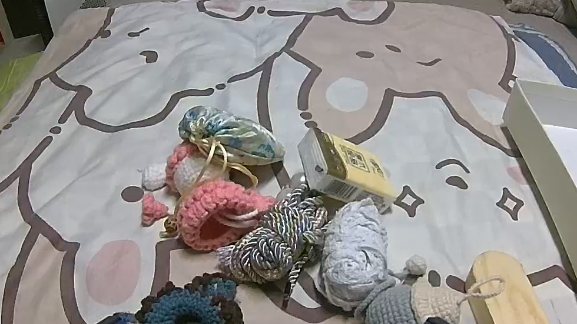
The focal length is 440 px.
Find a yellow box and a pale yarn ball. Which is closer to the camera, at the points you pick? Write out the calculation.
Yellow box: at (346, 166), depth ≈ 32.4 cm
Pale yarn ball: at (355, 254), depth ≈ 27.8 cm
Depths: 27.8 < 32.4
Answer: pale yarn ball
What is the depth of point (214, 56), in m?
0.520
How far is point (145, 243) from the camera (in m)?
0.328
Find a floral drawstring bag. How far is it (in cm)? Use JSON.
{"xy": [228, 137], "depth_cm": 32.3}
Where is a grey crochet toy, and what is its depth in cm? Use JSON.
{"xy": [393, 313], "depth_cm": 24.6}
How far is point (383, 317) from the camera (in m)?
0.251
